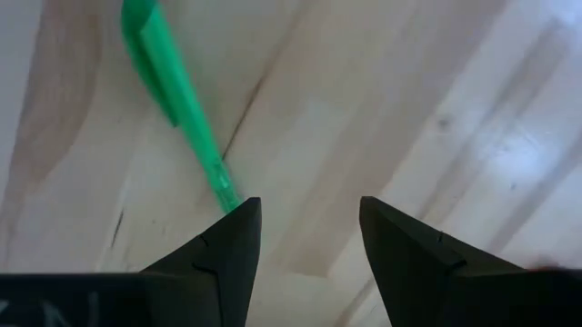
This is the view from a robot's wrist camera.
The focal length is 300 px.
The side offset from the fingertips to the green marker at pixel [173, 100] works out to 66 mm left.
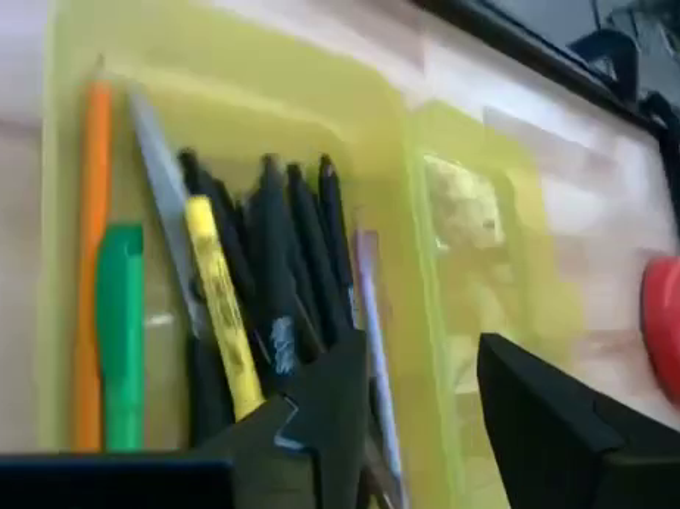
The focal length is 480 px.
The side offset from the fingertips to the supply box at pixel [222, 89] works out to 75 mm left.
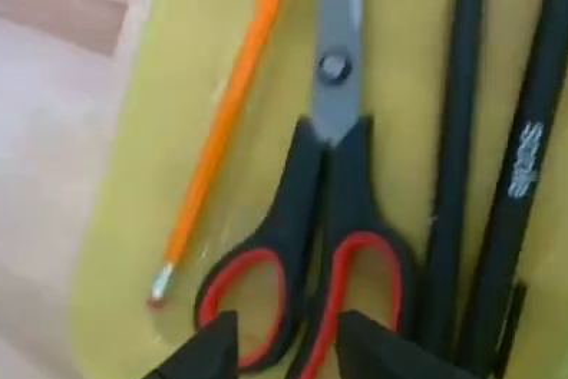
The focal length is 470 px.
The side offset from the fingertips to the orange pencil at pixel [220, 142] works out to 23 mm left.
